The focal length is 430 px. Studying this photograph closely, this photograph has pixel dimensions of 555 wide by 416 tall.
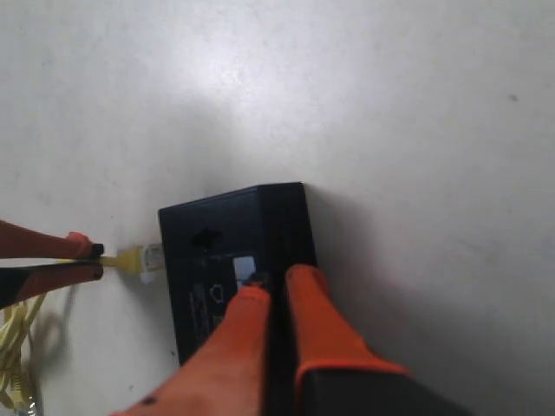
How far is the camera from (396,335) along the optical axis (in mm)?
124

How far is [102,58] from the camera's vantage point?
21.8cm

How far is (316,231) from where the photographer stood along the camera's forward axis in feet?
0.457

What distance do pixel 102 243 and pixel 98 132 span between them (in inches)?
2.33

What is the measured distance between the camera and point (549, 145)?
0.317ft

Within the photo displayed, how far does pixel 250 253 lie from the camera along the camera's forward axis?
11.7 centimetres

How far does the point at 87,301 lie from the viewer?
9.68 inches

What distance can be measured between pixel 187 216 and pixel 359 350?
7.5 centimetres

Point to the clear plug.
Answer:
(153, 256)

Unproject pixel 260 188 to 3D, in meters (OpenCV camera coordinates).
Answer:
(-0.004, 0.000, 0.118)

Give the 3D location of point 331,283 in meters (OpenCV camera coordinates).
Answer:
(0.018, 0.030, 0.137)

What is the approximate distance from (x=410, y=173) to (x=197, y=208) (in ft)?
0.210

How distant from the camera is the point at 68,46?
0.240 metres

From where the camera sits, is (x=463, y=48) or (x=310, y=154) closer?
(x=463, y=48)

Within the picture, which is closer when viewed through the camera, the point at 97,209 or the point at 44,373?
the point at 97,209

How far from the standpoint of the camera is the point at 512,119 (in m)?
0.101

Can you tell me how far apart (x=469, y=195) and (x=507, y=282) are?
23 mm

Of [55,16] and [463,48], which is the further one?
[55,16]
